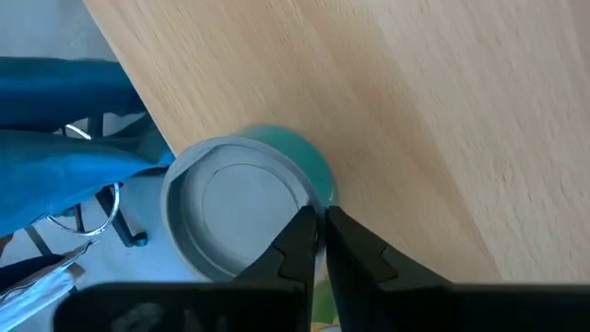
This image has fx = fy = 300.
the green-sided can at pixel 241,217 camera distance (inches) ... 4.7
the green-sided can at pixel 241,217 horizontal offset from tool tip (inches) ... 1.3 left
